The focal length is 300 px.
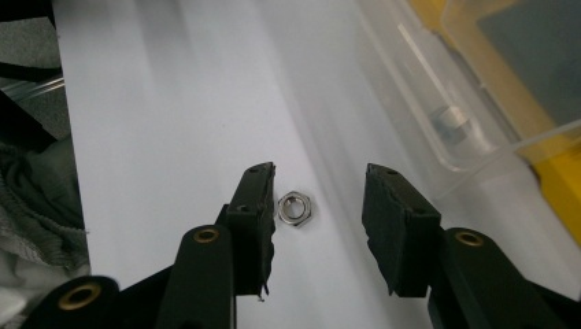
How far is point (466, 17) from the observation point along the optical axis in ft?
0.623

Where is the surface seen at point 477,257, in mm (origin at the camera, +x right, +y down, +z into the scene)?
(39, 19, 61)

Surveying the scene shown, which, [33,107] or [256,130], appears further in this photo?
[33,107]

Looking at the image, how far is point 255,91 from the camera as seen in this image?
9.43 inches

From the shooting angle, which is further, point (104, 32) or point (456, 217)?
point (104, 32)

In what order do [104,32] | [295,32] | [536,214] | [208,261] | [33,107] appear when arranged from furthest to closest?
[33,107] > [104,32] > [295,32] > [536,214] > [208,261]

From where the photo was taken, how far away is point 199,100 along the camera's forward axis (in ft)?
0.799

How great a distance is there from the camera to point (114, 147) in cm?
23.8

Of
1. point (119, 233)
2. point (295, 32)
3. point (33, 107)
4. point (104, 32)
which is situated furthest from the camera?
point (33, 107)

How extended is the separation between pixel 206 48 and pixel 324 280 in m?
0.213

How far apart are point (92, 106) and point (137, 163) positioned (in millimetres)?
76

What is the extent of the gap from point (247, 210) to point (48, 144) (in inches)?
22.81

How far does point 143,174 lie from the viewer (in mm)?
226

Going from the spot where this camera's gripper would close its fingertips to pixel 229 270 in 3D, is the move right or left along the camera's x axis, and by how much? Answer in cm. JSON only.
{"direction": "left", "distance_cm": 2.1}

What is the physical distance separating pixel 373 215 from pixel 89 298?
0.074 metres

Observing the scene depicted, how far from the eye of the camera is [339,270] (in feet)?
0.606

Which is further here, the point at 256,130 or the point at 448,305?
the point at 256,130

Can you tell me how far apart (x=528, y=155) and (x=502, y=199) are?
3.1 cm

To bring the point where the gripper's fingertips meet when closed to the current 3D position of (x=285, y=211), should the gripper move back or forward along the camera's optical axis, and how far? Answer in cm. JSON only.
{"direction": "forward", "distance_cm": 8.7}

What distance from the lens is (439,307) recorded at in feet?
0.220

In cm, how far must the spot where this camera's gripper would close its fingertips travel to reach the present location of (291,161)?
10.3

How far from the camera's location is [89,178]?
23.0 centimetres

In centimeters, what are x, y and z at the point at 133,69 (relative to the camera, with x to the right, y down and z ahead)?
(-13.9, -8.5, 26.4)

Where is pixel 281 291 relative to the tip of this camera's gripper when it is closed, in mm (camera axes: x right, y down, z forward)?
(-14, 73, 73)

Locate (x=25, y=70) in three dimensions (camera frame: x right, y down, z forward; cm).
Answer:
(-91.2, -32.3, 101.9)

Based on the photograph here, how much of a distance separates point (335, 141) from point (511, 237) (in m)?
0.124

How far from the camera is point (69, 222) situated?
1.071 ft
